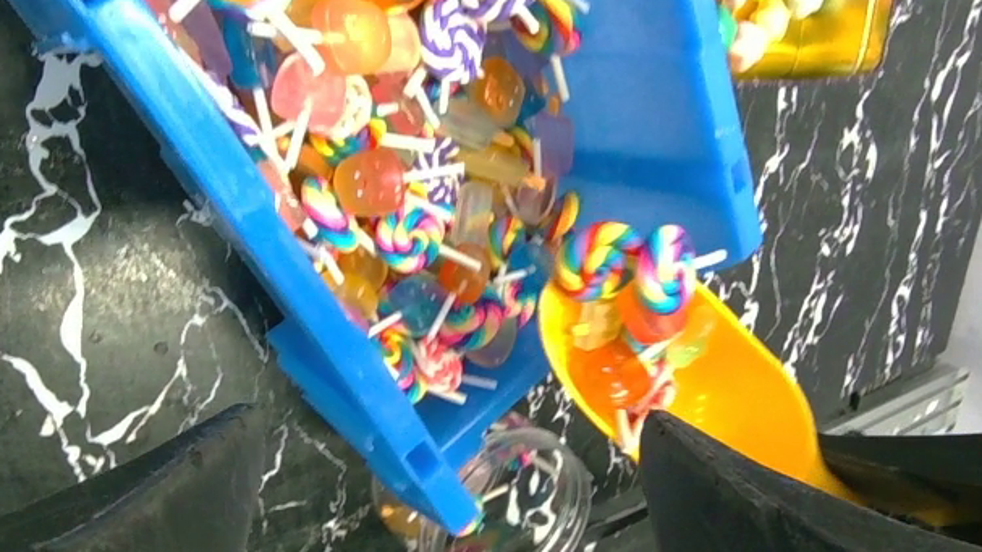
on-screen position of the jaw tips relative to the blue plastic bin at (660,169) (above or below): Below
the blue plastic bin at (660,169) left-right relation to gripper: Right
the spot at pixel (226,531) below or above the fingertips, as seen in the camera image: Below
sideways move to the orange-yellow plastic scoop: 10.2 centimeters right
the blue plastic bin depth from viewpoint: 24.9 centimeters
